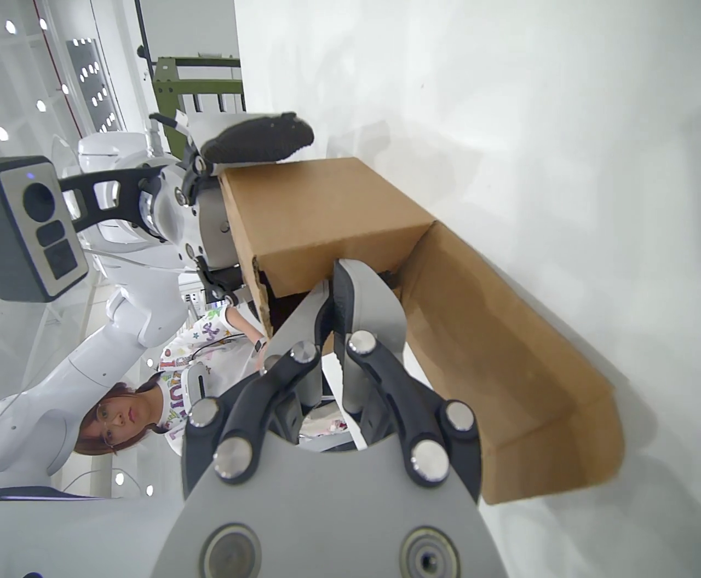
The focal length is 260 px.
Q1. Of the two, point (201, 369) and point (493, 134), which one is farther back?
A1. Point (201, 369) is further.

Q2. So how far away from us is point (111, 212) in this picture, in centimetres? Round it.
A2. 18 centimetres.

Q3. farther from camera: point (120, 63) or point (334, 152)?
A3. Point (120, 63) sits farther back.

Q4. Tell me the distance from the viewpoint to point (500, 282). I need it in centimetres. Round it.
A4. It's about 10 centimetres away.

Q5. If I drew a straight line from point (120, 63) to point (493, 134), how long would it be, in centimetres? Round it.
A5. approx 688 centimetres

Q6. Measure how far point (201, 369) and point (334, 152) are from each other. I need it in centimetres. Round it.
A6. Somewhere around 83 centimetres.

